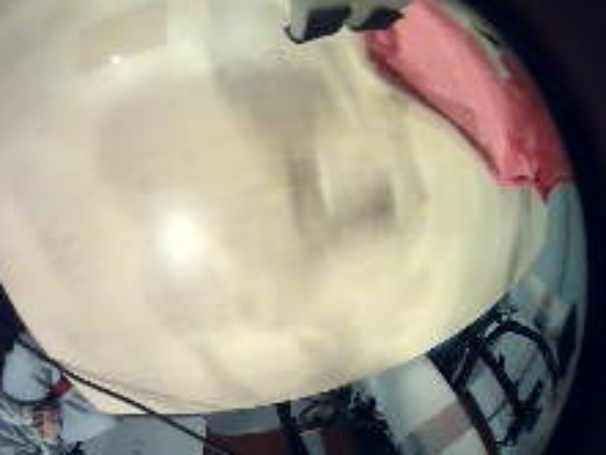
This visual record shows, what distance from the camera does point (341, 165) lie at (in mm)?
134

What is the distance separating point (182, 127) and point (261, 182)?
5.5 cm

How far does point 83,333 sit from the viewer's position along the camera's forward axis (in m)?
0.089

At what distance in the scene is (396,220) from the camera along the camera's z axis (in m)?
0.157

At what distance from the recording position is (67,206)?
0.076 meters

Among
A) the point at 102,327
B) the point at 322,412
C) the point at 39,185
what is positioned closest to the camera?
the point at 39,185

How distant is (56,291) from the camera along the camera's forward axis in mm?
76

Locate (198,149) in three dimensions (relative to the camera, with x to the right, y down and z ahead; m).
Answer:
(-0.054, -0.047, 0.104)

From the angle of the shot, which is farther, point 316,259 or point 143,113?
point 316,259

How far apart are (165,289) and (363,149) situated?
0.160 metres

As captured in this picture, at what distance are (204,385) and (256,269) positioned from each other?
0.436 feet

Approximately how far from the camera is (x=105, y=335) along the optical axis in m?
0.098

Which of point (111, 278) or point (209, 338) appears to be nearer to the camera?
point (111, 278)

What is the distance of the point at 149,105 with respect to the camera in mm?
88

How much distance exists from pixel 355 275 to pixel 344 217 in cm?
4.5

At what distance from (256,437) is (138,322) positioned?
152.7cm

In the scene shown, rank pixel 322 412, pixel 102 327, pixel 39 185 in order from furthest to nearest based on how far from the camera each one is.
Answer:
pixel 322 412, pixel 102 327, pixel 39 185

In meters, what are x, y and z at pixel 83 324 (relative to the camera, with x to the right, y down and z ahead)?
(-0.176, 0.076, 0.089)

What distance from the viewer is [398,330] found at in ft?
0.637

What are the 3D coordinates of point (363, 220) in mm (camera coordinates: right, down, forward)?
(41, -5, 147)

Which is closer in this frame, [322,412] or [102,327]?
[102,327]

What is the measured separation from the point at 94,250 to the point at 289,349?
17.3cm

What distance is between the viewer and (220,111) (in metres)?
0.104
